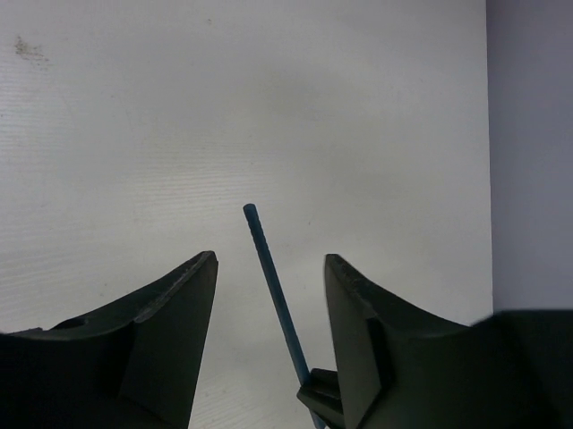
dist the point at (84, 27) to the point at (189, 333)?
a: 9.8 inches
b: 18.3 inches
Answer:
a
Of the point at (433, 298) and the point at (302, 299), which lies nearer to the camera?
a: the point at (302, 299)
b: the point at (433, 298)
Answer:
a
Which of the point at (189, 333) and the point at (409, 107) is the camera farther from?
a: the point at (409, 107)
b: the point at (189, 333)
Answer:
a
The point at (520, 54) is how far from the camera?
a: 14.3 inches
b: 22.0 inches
c: 33.7 inches
Answer:
b
What's the spatial distance between the point at (409, 107) and the point at (433, 298)?
a: 6.4 inches
b: 10.6 inches
Answer:
b
How far is the point at (185, 148) from me, looking through this camera?
a: 11.6 inches
b: 89.1 inches
c: 45.1 inches
d: 22.8 inches
Answer:
a
